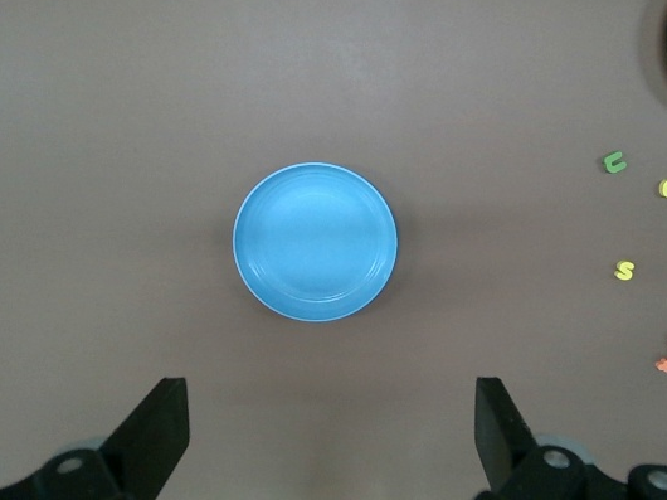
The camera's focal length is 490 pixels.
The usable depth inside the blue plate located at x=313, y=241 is 1.8cm.
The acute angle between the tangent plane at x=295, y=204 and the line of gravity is 89 degrees.
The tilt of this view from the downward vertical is 15 degrees.
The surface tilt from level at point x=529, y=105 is 0 degrees.
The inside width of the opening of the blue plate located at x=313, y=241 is 18.6cm.
